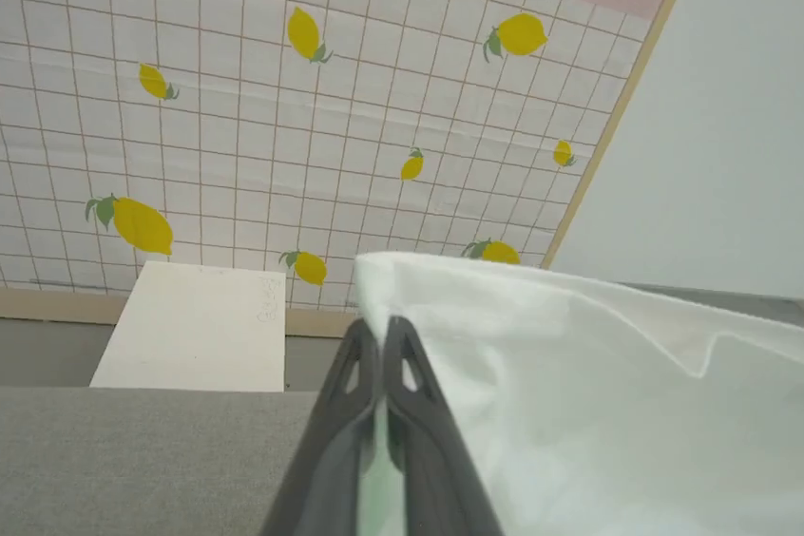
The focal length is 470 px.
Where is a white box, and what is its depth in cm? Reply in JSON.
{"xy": [194, 328], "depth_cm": 65.3}
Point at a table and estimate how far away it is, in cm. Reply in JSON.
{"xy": [0, 507], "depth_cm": 20.8}
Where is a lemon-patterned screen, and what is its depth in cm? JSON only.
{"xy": [189, 118], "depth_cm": 62.8}
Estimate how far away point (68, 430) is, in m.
0.250
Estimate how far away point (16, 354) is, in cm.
73.5
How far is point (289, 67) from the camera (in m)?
0.609
